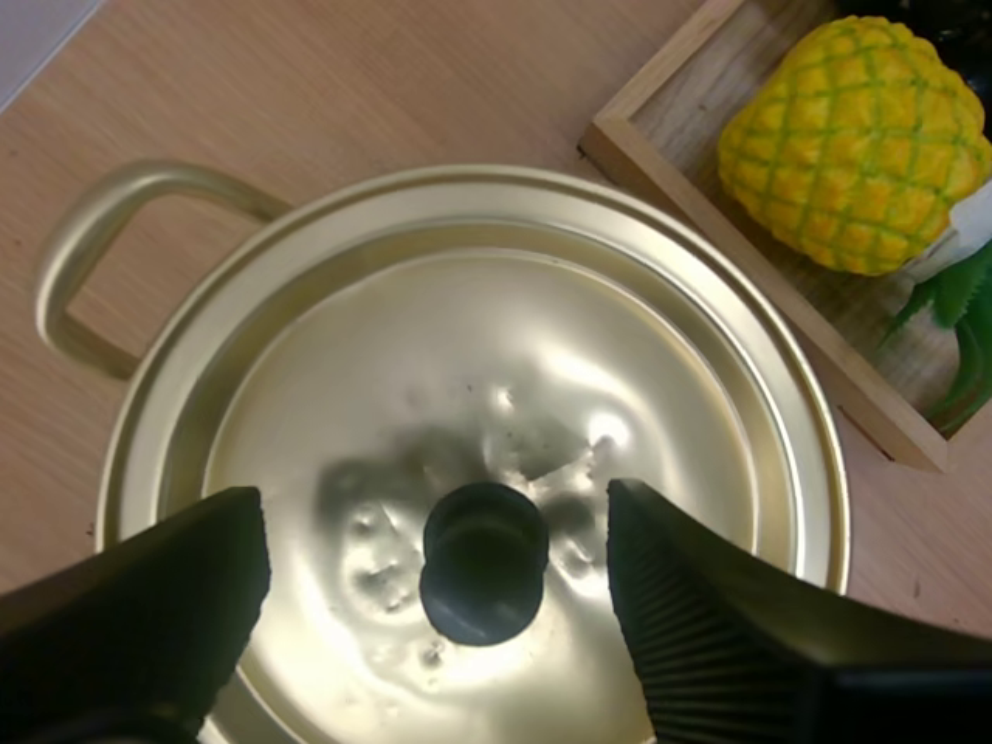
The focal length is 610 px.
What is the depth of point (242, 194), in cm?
13.1
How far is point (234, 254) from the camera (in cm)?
13.0
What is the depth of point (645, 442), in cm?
14.2
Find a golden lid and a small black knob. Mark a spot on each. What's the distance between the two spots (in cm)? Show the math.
Golden lid: at (467, 357), depth ~ 13.9 cm
Small black knob: at (484, 563), depth ~ 11.0 cm
Gap in the image plane ~ 3.9 cm
Depth gap = 13.9 - 11.0 = 2.9 cm
Straight-line distance = sqrt(gap in the image plane**2 + depth gap**2) = sqrt(3.9**2 + 2.9**2) = 4.9 cm
